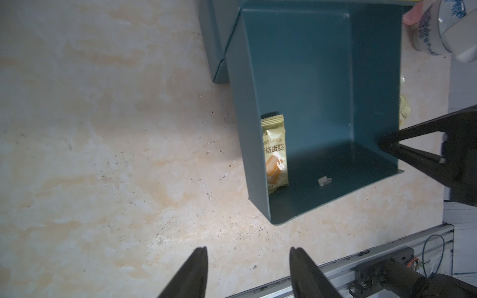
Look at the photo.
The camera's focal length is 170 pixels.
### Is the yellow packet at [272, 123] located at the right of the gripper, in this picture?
yes

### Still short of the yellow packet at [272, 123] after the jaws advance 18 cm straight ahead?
no

